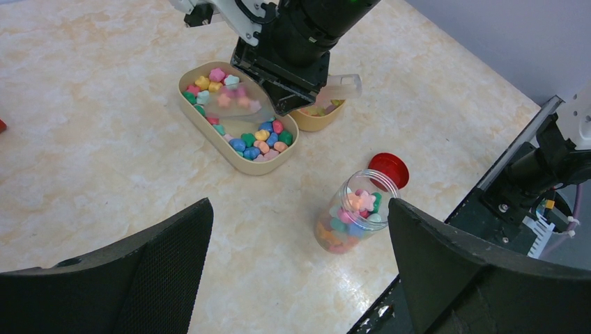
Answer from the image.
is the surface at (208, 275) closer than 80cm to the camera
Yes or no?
yes
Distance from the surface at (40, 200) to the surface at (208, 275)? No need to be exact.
22cm
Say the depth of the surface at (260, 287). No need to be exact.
35cm
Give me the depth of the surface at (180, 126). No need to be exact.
44cm
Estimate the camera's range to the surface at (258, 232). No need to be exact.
39cm
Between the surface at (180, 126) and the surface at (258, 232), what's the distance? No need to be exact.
19cm
